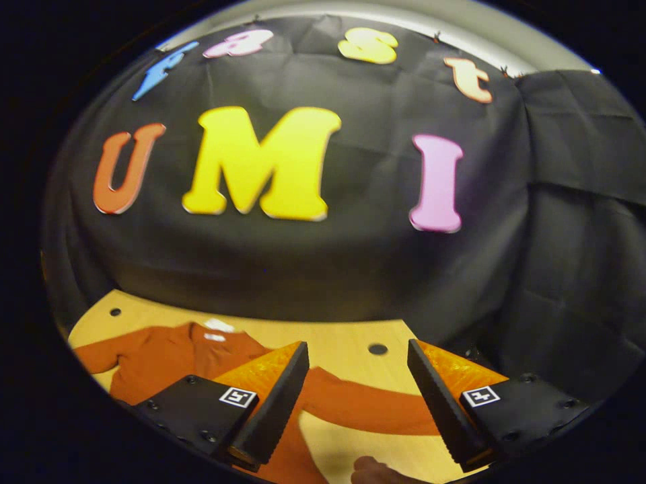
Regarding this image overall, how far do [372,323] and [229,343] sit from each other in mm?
466

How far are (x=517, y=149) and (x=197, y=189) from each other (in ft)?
3.60

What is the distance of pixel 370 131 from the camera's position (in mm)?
517

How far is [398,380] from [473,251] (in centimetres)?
53.9

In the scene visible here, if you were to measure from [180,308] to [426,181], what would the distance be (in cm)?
95.4

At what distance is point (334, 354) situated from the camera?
0.51 metres

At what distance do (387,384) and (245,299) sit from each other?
0.48 metres

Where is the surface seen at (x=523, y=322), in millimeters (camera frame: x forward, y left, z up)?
(453, -674, -320)

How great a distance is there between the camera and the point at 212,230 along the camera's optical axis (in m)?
0.56

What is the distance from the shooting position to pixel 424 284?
650mm

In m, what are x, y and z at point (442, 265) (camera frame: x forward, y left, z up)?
(0.634, -0.394, -0.090)

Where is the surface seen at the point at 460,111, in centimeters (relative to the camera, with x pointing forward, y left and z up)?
(49.6, -43.8, 51.7)

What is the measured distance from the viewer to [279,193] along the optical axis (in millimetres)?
538

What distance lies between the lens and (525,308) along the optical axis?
1.511ft

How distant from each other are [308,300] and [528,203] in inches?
35.11

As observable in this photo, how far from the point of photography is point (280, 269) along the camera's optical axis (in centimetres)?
60.1

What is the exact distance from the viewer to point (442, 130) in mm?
516

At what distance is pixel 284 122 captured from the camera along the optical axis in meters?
0.49
